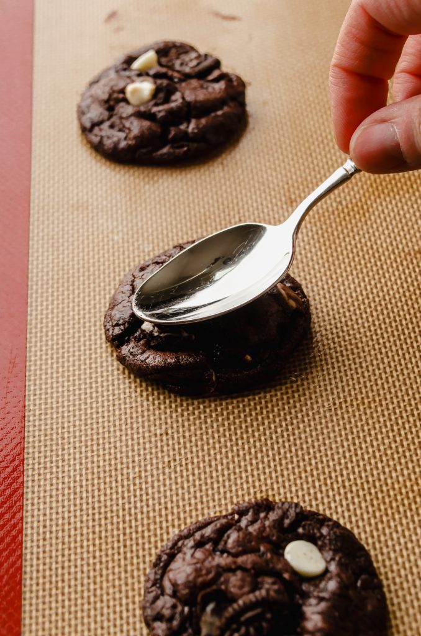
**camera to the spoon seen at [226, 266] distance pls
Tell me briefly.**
Estimated at 0.320 m.

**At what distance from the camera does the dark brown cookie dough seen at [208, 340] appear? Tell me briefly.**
0.317 m, roughly.

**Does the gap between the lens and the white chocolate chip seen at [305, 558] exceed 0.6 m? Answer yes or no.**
no

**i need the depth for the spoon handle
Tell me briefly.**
Depth: 0.313 m.

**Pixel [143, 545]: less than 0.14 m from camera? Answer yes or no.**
no

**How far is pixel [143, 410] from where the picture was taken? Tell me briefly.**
Looks like 0.321 m.

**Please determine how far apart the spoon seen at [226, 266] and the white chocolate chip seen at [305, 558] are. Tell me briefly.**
roughly 0.101 m

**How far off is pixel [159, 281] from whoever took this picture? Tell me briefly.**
0.323 m.

